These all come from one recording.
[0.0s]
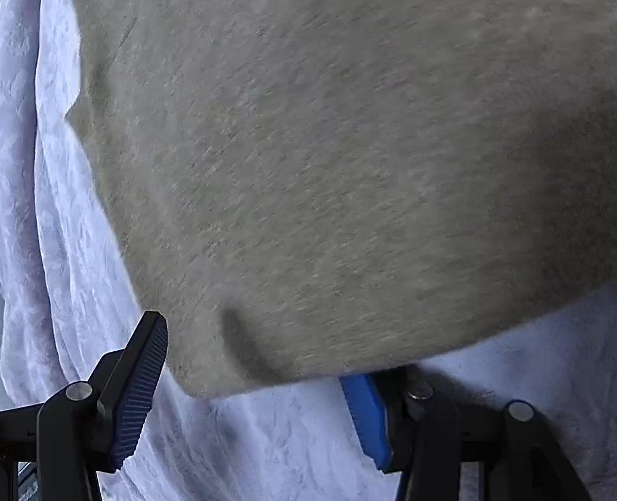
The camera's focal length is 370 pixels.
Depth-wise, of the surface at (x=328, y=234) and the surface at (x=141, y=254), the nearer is the surface at (x=328, y=234).
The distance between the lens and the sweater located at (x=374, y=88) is 74 mm.
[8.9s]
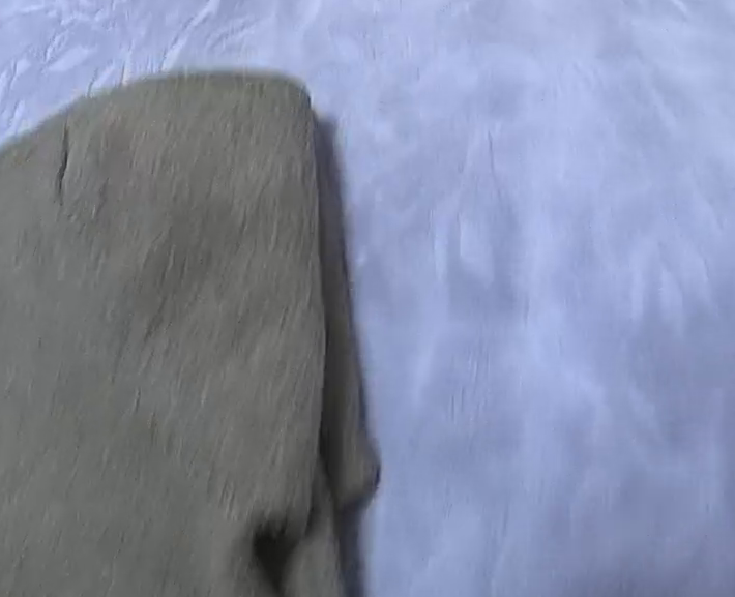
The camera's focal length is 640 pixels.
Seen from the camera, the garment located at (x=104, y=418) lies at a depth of 207 mm.
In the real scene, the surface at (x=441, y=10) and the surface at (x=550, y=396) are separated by 155 mm, point to point.
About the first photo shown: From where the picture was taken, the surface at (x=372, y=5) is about 67 mm away.
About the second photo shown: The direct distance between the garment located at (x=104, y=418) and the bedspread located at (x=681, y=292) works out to 196 mm.
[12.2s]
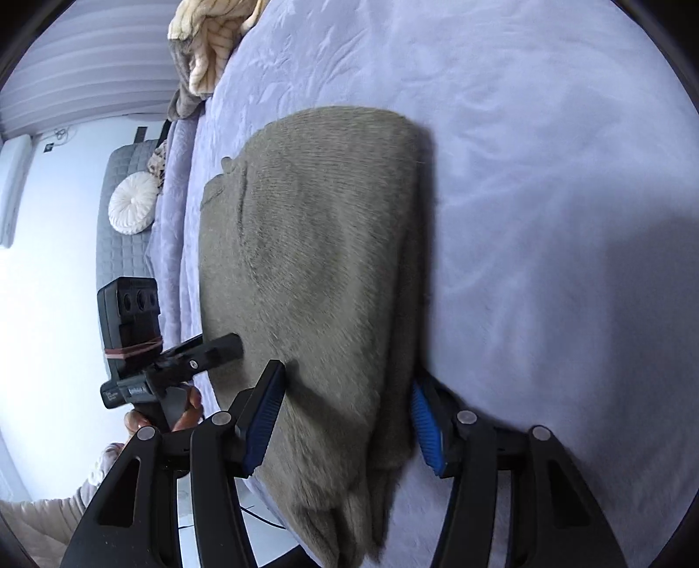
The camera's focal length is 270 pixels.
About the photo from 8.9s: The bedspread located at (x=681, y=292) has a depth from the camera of 176 mm.
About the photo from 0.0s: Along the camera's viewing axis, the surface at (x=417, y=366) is 95 mm out.
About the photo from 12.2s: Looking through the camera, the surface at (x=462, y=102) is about 61 mm away.
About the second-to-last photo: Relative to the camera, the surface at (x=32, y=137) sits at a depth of 261 mm.
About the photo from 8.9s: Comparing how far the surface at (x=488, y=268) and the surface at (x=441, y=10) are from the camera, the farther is the surface at (x=441, y=10).
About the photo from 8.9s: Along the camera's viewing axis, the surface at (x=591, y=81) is 210 mm out.
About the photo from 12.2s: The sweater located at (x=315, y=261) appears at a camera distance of 104 mm.
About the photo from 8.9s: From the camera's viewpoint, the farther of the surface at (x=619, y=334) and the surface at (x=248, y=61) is the surface at (x=248, y=61).
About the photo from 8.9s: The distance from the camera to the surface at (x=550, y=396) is 178 mm.
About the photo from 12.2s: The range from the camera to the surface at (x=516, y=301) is 62 mm.
